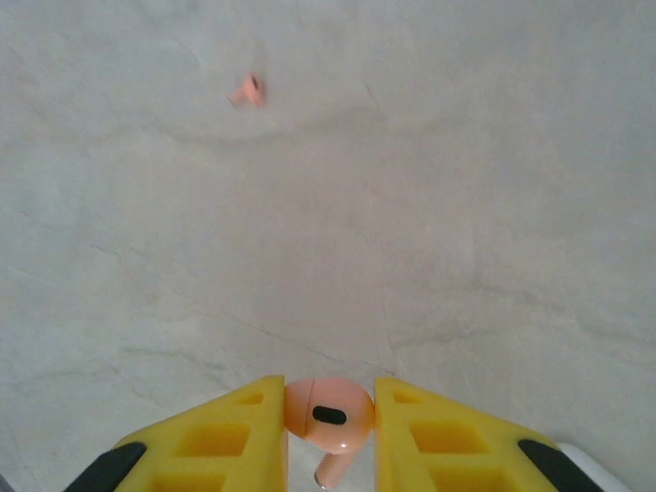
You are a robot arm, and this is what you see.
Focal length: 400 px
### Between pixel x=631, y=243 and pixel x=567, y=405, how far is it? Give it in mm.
102 mm

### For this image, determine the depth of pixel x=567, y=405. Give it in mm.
233 mm

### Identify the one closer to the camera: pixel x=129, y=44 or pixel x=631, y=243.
pixel x=631, y=243

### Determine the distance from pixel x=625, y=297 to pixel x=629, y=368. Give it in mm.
40 mm

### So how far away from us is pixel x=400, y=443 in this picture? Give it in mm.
63 mm

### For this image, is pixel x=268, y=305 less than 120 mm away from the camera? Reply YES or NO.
NO

